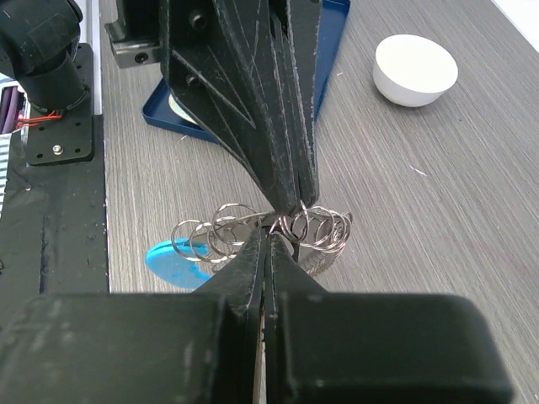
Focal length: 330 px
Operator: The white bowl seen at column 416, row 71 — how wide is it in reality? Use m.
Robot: 0.109 m
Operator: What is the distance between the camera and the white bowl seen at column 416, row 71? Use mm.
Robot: 465 mm
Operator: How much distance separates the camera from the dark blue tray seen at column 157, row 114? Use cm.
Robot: 41.8 cm
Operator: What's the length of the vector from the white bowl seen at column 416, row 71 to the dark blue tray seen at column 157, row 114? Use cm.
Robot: 36.1 cm
